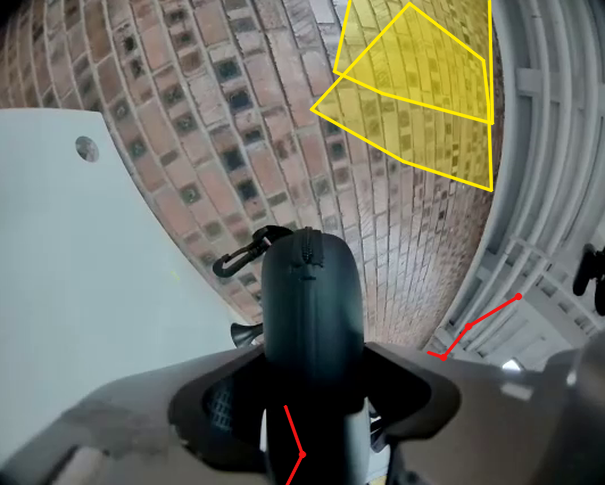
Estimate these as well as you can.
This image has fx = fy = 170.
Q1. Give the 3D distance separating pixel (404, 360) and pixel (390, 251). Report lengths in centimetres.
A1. 66.2

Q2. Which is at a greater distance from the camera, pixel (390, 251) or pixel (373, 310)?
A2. pixel (373, 310)

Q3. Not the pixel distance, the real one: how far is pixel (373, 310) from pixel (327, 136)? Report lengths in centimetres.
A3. 84.3

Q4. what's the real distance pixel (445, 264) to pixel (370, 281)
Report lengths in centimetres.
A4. 65.3

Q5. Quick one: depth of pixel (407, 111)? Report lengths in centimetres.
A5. 39.4

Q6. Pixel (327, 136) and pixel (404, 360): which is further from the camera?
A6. pixel (327, 136)

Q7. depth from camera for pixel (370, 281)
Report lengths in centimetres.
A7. 70.4

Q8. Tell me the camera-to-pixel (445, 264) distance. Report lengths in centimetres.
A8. 89.7

